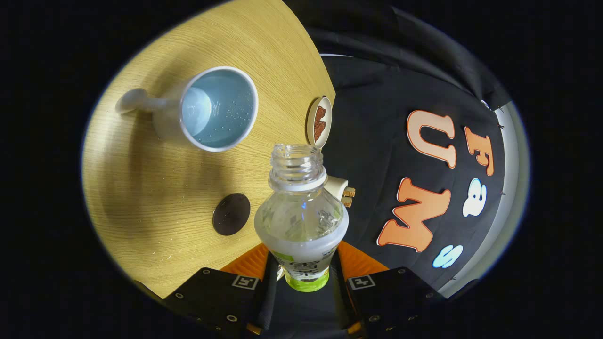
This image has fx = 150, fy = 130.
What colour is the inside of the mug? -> The inside of the mug is light blue.
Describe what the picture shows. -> A gripper holds a clear, uncapped plastic bottle over a wooden table with a mug and a dark round disc on it, beside a black cloth with large letters attached.
How far back from the lens is the dark round coaster located at [231, 214], in meters? -> 0.256 meters
How far is the spot at pixel [294, 78] from where the picture was taken, in meters? -> 0.314 meters
Does the spot at pixel [325, 91] lie farther from the camera than the spot at pixel [343, 90]? -> nope
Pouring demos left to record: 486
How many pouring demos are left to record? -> There are 486 pouring demos left to record.
What's the depth of the small plate located at [319, 123] in this frame, in meters? -> 0.523 meters
